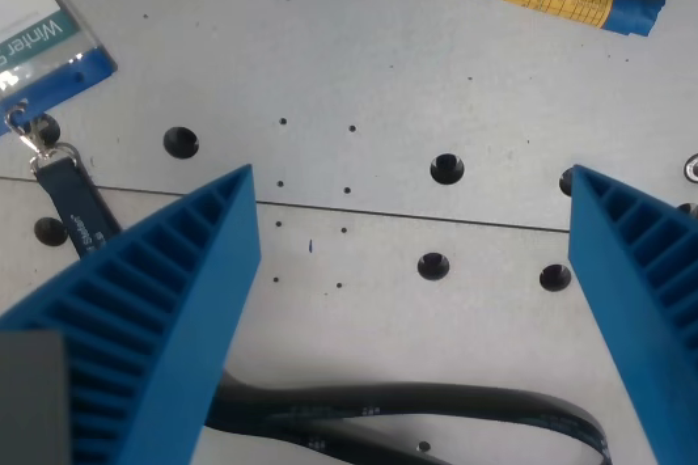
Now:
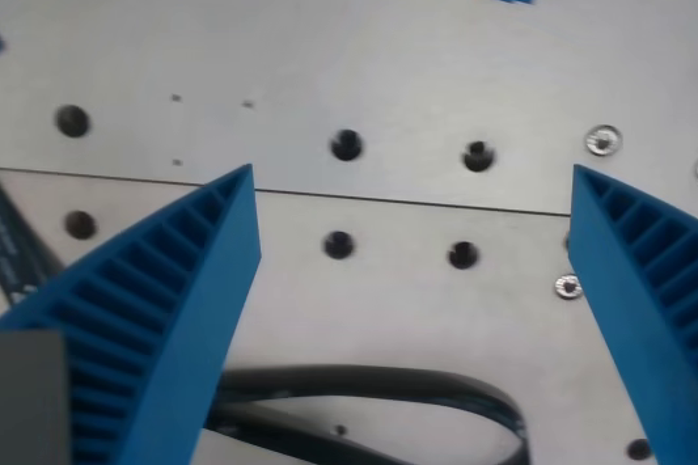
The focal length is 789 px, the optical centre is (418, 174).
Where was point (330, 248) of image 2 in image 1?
[425, 269]
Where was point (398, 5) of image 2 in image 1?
[506, 34]
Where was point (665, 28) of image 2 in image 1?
out of view
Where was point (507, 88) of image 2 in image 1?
[608, 115]
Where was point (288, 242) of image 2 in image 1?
[383, 263]
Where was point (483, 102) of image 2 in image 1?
[584, 129]
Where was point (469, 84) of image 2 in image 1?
[571, 111]
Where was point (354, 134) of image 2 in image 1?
[454, 158]
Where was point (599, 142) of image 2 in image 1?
[697, 169]
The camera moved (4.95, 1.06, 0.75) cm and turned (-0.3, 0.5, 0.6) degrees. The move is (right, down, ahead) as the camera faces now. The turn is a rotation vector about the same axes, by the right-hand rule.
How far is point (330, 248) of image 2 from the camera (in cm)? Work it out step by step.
Match in image 1: (425, 269)
Lens distortion: small
Without the rotation = (425, 269) rotated by (0.3, -0.5, -0.6) degrees = (419, 265)
Disparity in x = 419 - 330 = 89 px
Pixels from centre = 419 - 418 = 1 px
Depth = (focal length × move right - pixels from centre × move ahead) / disparity = (789 × 4.95 - 1 × 0.75) / 89 = (3905.55 - 0.75) / 89 = 3904.8 / 89 = 43.9 cm
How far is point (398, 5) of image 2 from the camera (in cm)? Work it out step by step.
Match in image 1: (506, 34)
Lens distortion: small
Without the rotation = (506, 34) rotated by (0.3, -0.5, -0.6) degrees = (498, 29)
Disparity in x = 498 - 398 = 100 px
Pixels from centre = 498 - 418 = 80 px
Depth = (focal length × move right - pixels from centre × move ahead) / disparity = (789 × 4.95 - 80 × 0.75) / 100 = (3905.55 - 60) / 100 = 3845.55 / 100 = 38.5 cm
